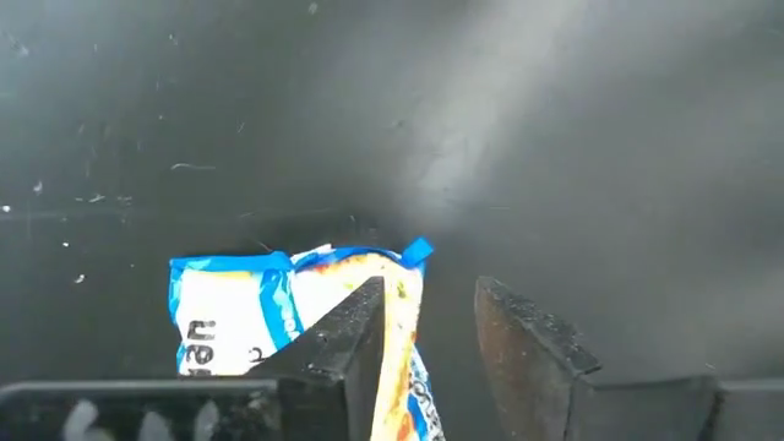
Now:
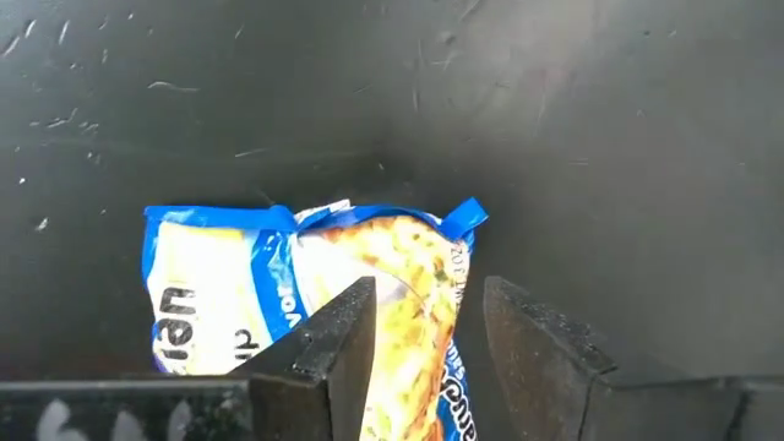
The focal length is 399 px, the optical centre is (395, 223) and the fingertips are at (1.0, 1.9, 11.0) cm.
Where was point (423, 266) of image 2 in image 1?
[389, 289]
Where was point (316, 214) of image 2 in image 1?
[306, 257]
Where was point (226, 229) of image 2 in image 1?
[237, 272]
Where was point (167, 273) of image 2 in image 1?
[190, 309]
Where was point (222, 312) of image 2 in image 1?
[238, 335]
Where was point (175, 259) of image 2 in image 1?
[197, 297]
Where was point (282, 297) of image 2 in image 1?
[285, 319]
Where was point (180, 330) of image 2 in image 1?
[204, 352]
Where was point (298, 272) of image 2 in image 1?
[296, 300]
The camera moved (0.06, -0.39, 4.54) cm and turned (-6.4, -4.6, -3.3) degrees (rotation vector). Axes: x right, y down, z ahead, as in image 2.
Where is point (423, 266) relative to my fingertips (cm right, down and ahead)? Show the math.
Same point in image 1: (389, 289)
Lens distortion: small
With the camera's turn undone = (389, 289) rotated by (6.4, 4.6, 3.3) degrees = (418, 244)
Parallax in y = 244 - 266 = -22 px
Pixels from centre = 244 - 223 = 21 px
Depth = (focal length * move down - pixels from centre * move ahead) / parallax = (399 * (-0.39) - 21 * 4.54) / (-22) = (-155.61 - 95.34) / (-22) = -250.95 / (-22) = 11.4 cm
Right of the camera = (x - centre x) * depth / focal length = (423 - 395) * 11.4 / 399 = 0.8 cm
Down from the camera = (y - centre y) * depth / focal length = (266 - 223) * 11.4 / 399 = 1.2 cm
Offset = (right, down, depth) - fingertips = (0.8, 1.2, 11.4) - (1.0, 1.9, 11.0) = (-0.2, -0.7, 0.4) cm
Between the fingers? maybe
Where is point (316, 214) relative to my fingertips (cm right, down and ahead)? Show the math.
Same point in image 1: (306, 257)
Lens distortion: small
With the camera's turn undone = (306, 257) rotated by (6.4, 4.6, 3.3) degrees = (339, 208)
Parallax in x = 339 - 316 = 23 px
Pixels from centre = 339 - 395 = -56 px
Depth = (focal length * move right - pixels from centre * move ahead) / parallax = (399 * 0.06 - (-56) * 4.54) / 23 = (23.94 - (-254.24)) / 23 = 278.18 / 23 = 12.1 cm
Right of the camera = (x - centre x) * depth / focal length = (316 - 395) * 12.1 / 399 = -2.4 cm
Down from the camera = (y - centre y) * depth / focal length = (214 - 223) * 12.1 / 399 = -0.3 cm
Offset = (right, down, depth) - fingertips = (-2.4, -0.3, 12.1) - (1.0, 1.9, 11.0) = (-3.4, -2.2, 1.1) cm
Between the fingers? no
